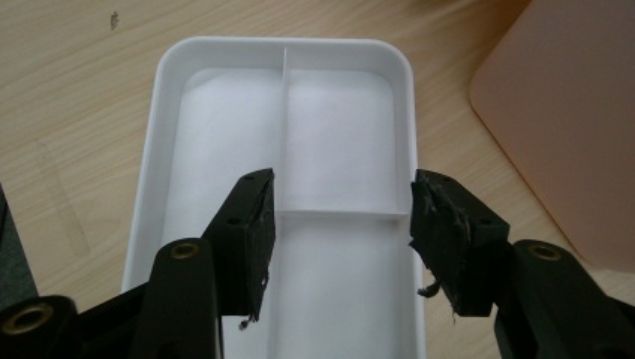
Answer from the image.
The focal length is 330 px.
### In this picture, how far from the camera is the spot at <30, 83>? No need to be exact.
about 229 mm

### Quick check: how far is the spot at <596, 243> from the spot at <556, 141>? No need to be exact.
about 61 mm

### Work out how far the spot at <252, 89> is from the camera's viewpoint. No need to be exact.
about 226 mm

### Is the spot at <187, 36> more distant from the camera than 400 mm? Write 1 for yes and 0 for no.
0

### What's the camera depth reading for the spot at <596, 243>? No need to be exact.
about 175 mm

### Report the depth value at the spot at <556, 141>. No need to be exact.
about 167 mm

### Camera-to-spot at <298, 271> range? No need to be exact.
about 197 mm

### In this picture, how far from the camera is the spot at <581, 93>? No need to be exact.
about 143 mm

